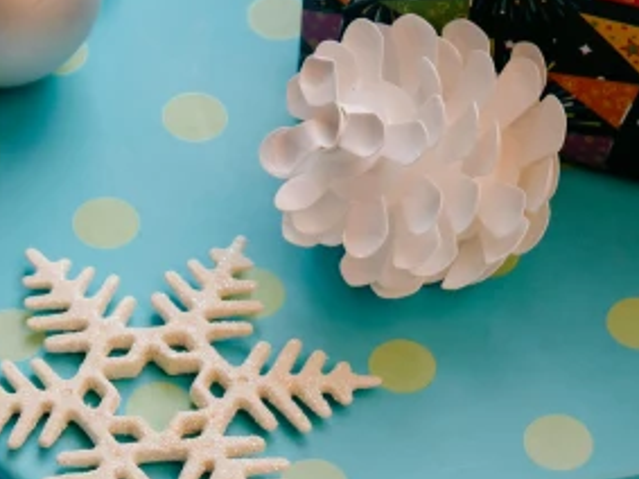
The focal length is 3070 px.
Say the depth of the white snowflake ornament at (132, 439). (Unit: centimetres) Use a full sentence.
The camera depth at the white snowflake ornament at (132, 439) is 67.8cm.
What's the depth of the white paper flower ornament at (418, 154) in this frame? (Unit: centimetres) Use a full sentence.
The camera sees the white paper flower ornament at (418, 154) at a depth of 68.1cm.
So how far away from us is point (486, 35) in this picture? (Unit: centimetres) Tell me briefly.
Along the camera's viewing axis, point (486, 35) is 70.5cm out.
How far is point (314, 288) from where the picture was taken? (Unit: centimetres) Use a full sentence.
From where the picture was taken, point (314, 288) is about 70.5cm away.
What's the depth to point (416, 414)? (Unit: centimetres) Tell me briefly.
Along the camera's viewing axis, point (416, 414) is 68.3cm out.
